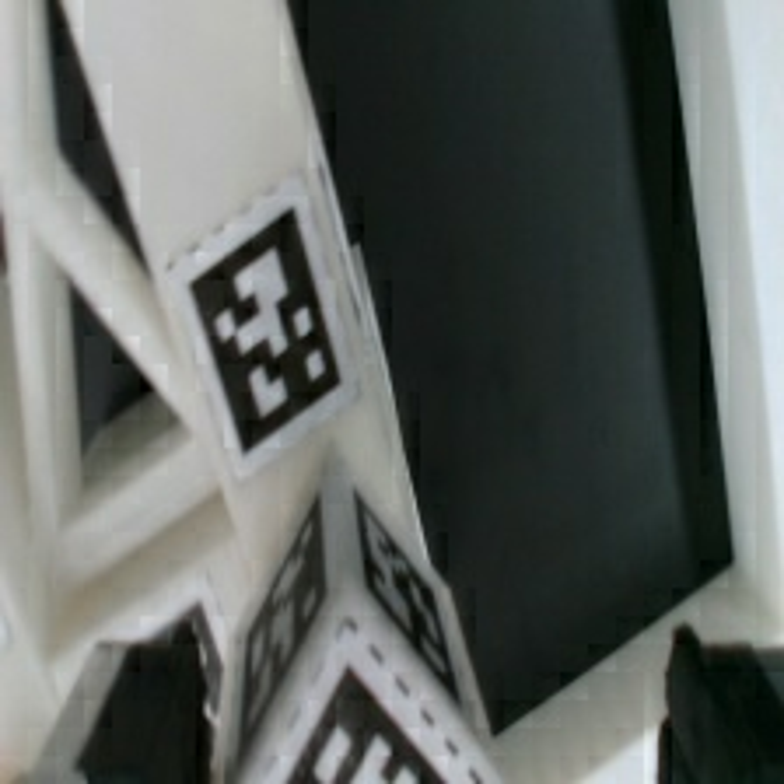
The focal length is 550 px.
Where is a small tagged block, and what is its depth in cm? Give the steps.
Location: (257, 299)
Edge pixels: (197, 348), (334, 306)
Apparent size = √((334 − 197)² + (348 − 306)²) = 143 px
Actual size ≈ 2.6 cm
Depth = focal length × actual size / apparent size = 550 × 2.6 / 143 = 10.0 cm
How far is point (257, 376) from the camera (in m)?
0.104
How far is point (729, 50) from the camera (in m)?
0.171
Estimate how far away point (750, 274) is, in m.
0.186
